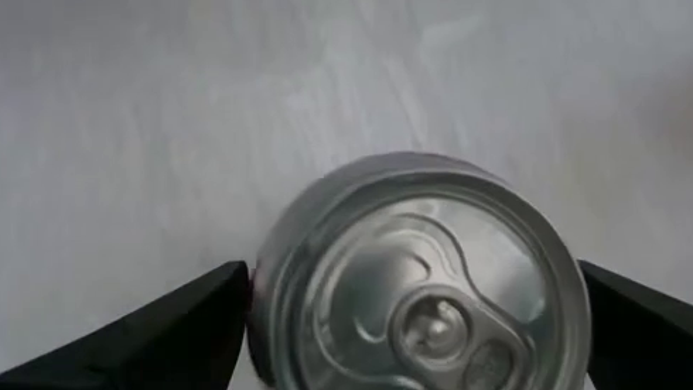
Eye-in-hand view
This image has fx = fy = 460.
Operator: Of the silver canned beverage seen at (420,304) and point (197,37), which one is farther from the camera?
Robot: point (197,37)
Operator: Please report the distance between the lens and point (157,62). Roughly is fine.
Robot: 200 millimeters
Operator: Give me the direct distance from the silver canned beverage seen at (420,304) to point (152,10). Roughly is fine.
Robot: 185 millimeters
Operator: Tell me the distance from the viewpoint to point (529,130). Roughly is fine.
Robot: 210 millimeters
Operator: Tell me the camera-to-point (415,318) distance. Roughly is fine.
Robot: 79 millimeters
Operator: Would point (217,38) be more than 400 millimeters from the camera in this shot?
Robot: nope
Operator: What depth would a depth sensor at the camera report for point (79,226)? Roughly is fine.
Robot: 191 millimeters
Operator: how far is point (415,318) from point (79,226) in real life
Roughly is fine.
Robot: 165 millimeters
